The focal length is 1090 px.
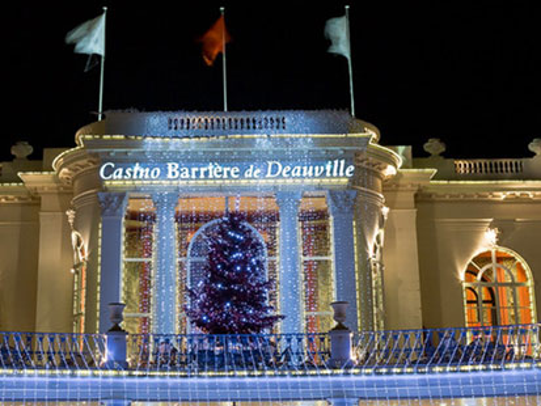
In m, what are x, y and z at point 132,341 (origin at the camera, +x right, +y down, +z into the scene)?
(-2.55, 2.56, 20.02)

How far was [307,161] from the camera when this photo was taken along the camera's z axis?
25.7 m

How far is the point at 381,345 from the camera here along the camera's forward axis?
20749 mm

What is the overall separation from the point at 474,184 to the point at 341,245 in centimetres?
513

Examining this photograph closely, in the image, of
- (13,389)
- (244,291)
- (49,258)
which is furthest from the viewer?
(49,258)

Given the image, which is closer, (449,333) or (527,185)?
(449,333)

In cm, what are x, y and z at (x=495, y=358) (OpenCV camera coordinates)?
(372, 257, 1816)

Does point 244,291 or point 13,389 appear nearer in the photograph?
point 13,389

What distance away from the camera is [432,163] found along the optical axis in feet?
96.4

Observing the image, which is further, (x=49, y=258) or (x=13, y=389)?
(x=49, y=258)

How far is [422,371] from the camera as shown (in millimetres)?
18345

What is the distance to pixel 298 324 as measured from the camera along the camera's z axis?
24.9 metres

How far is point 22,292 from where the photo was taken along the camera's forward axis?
91.4 feet

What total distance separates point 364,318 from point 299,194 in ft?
10.8

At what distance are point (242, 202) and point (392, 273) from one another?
425cm

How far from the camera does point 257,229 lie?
27.0 metres

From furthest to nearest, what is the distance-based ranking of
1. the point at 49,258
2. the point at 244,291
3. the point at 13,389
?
the point at 49,258
the point at 244,291
the point at 13,389

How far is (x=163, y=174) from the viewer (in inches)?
1008

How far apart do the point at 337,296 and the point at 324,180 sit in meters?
2.78

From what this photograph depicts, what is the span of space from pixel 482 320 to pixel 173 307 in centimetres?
838

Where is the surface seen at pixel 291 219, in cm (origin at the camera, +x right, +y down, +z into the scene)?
(49, 39, 2561)

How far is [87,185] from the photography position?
87.0 ft

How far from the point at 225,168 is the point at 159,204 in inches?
71.2
